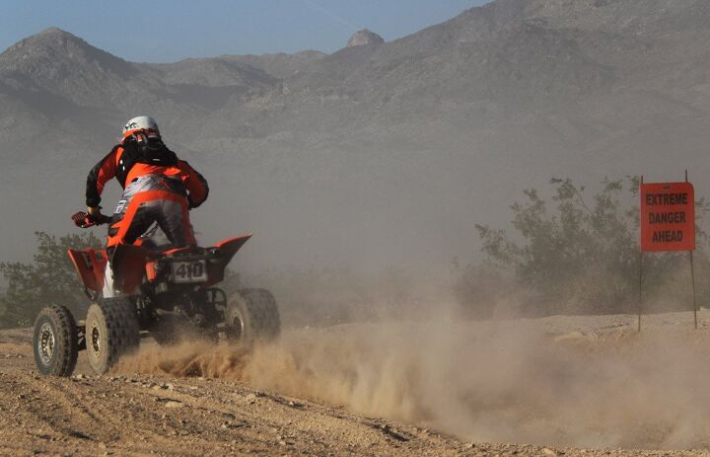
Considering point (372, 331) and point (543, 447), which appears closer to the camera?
point (543, 447)

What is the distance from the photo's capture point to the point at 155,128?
59.1ft

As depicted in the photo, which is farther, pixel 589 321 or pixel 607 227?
pixel 607 227

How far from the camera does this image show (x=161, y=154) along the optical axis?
17812 millimetres

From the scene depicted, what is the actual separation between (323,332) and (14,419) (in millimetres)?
16260

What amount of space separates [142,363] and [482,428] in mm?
2607

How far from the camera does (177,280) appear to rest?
17.3 metres

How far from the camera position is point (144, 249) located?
1737 cm

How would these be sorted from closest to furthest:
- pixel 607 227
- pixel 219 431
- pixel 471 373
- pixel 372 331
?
pixel 219 431, pixel 471 373, pixel 372 331, pixel 607 227

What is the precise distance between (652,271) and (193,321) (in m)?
26.6

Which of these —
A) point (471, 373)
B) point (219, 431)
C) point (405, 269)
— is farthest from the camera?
point (405, 269)

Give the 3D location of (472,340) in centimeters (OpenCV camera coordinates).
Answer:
(132, 125, 2597)

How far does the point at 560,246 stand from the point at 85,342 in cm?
3091

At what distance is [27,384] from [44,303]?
3086cm

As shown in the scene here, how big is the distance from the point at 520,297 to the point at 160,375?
2867 centimetres

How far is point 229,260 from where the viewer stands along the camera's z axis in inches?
698

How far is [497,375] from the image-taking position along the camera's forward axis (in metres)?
21.6

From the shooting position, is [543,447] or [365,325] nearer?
[543,447]

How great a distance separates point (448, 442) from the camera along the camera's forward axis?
518 inches

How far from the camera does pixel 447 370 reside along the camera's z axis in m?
21.2

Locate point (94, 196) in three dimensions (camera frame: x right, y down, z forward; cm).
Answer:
(-205, -25, 1820)

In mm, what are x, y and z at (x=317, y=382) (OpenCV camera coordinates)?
(-283, 1146, 17281)

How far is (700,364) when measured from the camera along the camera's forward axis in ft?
76.5
